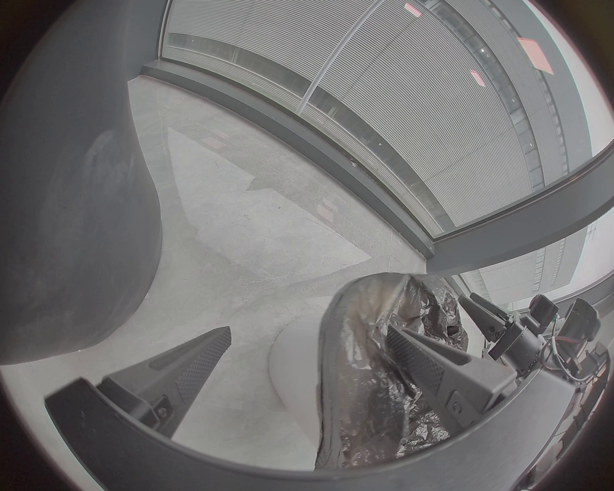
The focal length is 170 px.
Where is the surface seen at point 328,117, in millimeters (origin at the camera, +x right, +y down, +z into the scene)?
(63, -381, 412)

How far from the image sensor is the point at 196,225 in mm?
266

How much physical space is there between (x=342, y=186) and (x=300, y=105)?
0.928ft

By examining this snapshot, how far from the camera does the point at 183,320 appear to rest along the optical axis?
212mm

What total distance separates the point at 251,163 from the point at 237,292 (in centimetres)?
29.8

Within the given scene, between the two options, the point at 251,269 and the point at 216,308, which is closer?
the point at 216,308

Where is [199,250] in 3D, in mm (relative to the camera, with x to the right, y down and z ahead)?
(-186, 6, 257)

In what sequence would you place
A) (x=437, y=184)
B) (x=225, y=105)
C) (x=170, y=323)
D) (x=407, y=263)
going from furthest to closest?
1. (x=407, y=263)
2. (x=437, y=184)
3. (x=225, y=105)
4. (x=170, y=323)

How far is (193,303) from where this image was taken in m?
0.228

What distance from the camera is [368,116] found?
373 mm

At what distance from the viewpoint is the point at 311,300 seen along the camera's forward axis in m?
0.333

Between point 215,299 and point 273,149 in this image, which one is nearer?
point 215,299

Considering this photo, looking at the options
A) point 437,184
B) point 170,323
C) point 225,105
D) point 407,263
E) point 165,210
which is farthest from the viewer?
point 407,263

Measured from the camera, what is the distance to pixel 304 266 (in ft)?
1.150

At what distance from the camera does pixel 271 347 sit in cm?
26.5

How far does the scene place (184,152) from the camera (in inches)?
11.34

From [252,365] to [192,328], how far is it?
4.60 inches

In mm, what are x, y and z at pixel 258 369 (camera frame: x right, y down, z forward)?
(-83, 212, 242)

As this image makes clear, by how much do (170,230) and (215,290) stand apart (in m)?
0.132

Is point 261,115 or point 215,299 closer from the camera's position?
point 215,299

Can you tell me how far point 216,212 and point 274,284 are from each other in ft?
0.583

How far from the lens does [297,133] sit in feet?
1.373

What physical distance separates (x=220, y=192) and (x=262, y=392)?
0.388 meters
